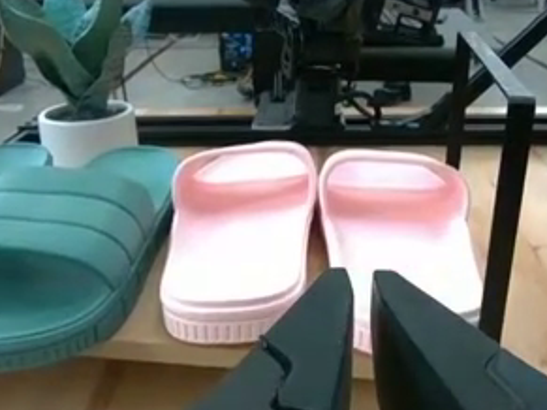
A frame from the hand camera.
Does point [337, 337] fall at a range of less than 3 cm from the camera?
Nope.

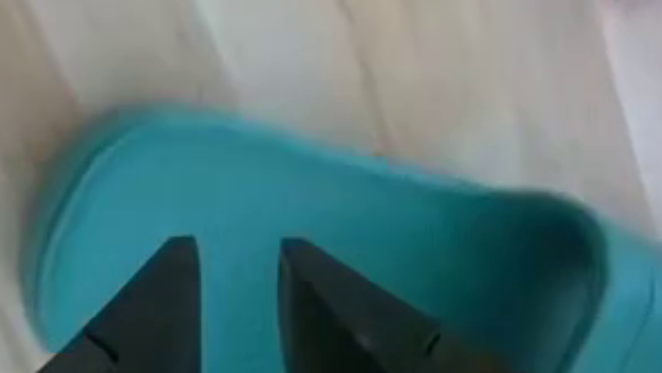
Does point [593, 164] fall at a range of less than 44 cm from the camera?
Yep.

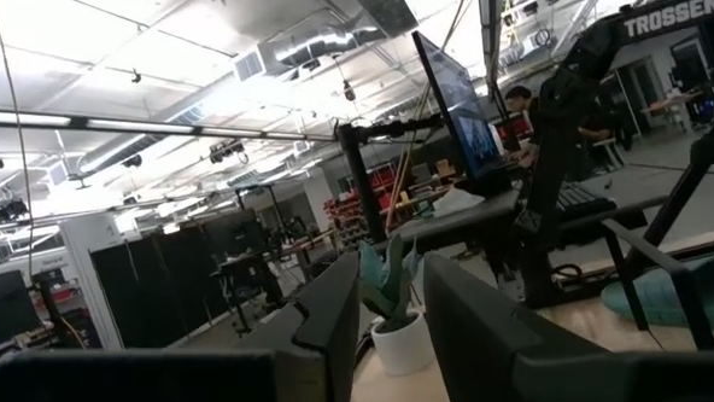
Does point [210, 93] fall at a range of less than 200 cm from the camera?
Nope.

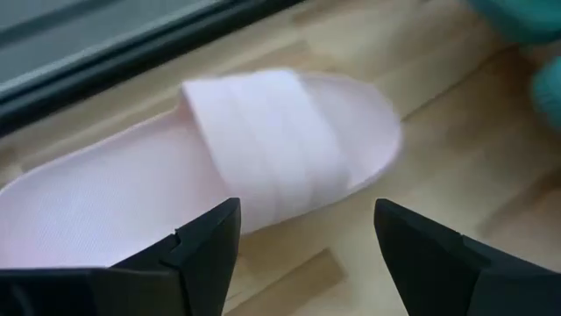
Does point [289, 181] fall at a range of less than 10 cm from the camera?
Nope.

